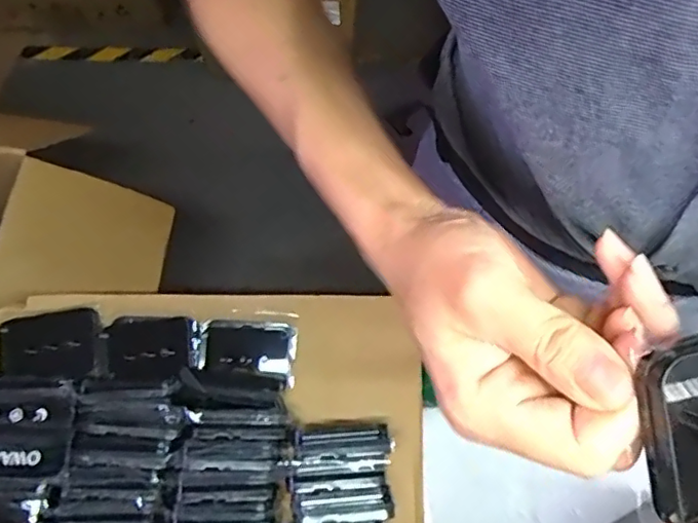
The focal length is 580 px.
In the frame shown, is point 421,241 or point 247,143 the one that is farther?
point 247,143

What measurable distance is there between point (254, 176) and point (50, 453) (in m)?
1.21

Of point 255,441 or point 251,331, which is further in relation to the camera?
point 251,331

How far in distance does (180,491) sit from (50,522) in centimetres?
9.6

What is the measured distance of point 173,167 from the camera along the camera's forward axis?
59.02 inches

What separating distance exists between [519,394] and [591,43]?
0.414ft

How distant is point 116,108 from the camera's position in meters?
1.38

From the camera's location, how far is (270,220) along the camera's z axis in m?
1.68

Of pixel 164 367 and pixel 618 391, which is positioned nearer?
pixel 618 391

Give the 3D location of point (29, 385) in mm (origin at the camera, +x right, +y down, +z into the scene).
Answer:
(-264, 100, 518)

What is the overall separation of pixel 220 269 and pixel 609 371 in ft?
4.70

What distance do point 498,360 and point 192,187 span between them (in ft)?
4.64

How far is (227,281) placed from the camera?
5.155 feet

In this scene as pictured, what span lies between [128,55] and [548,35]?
164.0 cm

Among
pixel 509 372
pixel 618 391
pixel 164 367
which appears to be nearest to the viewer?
pixel 618 391

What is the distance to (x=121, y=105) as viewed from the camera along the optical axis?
1.39 meters

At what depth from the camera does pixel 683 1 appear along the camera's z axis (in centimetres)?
16.8

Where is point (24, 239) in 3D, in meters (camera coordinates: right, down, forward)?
(-0.401, -0.030, 0.750)

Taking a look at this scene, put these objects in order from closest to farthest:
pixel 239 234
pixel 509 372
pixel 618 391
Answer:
pixel 618 391 → pixel 509 372 → pixel 239 234

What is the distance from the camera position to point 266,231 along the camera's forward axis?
1.66m

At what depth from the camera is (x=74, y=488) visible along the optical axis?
1.641 ft

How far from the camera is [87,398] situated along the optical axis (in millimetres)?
515

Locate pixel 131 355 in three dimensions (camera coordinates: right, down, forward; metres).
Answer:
(-0.199, 0.083, 0.566)
